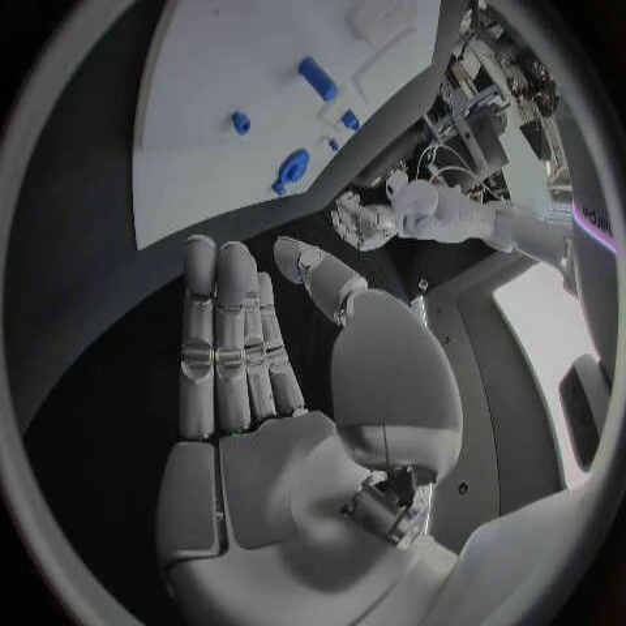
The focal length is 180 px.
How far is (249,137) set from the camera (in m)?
0.15

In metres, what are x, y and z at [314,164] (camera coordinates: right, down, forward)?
(0.014, -0.259, 0.334)

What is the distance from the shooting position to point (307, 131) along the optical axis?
209 millimetres

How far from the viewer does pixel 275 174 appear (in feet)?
0.87

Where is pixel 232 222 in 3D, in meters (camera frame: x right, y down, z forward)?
(-0.151, -0.143, 0.313)

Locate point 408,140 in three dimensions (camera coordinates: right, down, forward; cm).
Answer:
(80.3, -110.2, 100.5)

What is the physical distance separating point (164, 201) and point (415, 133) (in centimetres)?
163.4

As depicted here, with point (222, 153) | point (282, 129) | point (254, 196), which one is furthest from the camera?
point (254, 196)

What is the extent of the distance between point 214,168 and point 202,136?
0.05 metres

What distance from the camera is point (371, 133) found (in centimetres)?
36.9

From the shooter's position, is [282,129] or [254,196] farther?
[254,196]

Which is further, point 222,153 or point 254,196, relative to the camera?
point 254,196

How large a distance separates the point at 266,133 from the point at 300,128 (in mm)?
63

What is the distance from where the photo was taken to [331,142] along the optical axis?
253 millimetres

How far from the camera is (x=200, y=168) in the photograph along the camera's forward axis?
0.444ft

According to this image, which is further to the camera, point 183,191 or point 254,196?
point 254,196

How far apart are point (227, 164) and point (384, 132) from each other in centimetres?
51.8

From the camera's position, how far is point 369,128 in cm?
33.6

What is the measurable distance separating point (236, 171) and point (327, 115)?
0.15m

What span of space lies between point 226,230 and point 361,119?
33.8cm

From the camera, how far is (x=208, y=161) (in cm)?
13.5

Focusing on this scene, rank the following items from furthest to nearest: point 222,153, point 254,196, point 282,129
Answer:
1. point 254,196
2. point 282,129
3. point 222,153

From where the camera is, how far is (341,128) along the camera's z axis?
0.26 metres
